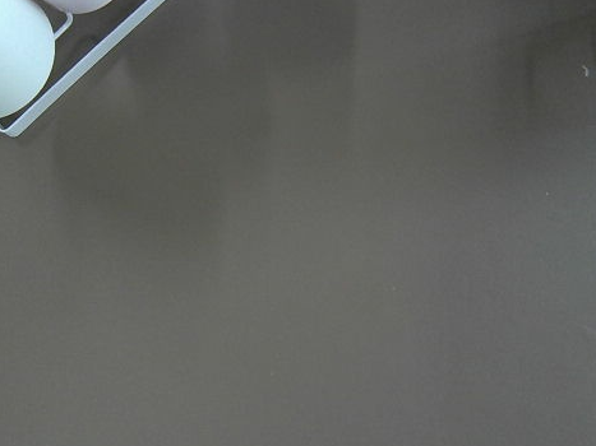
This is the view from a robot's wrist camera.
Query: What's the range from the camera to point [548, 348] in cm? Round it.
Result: 43
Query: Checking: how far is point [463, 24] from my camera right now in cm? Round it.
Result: 47
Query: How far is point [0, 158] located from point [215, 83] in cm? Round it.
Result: 17
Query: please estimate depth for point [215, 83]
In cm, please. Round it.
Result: 45
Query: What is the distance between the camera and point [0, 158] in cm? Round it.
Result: 43
